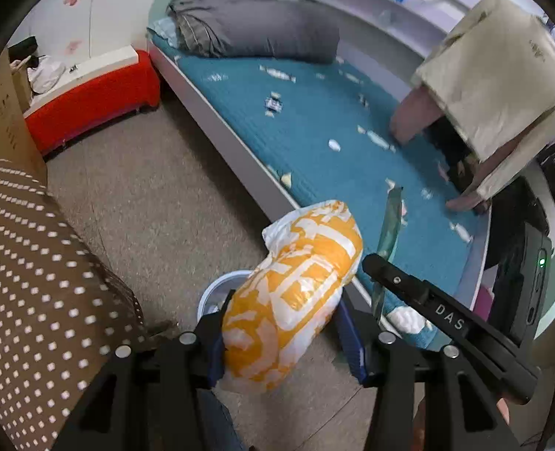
Out of the spot at pixel (230, 243) and the spot at pixel (316, 125), which is closer in?
A) the spot at pixel (316, 125) B) the spot at pixel (230, 243)

A)

the depth at the spot at pixel (427, 146)?
A) 1521 mm B) 2427 mm C) 597 mm D) 953 mm

D)

From the camera, how far is the spot at pixel (358, 208)?
A) 866 mm B) 547 mm C) 1371 mm

B)

How far back from the lens is the spot at pixel (220, 208)?
A) 1703 mm B) 934 mm

B)

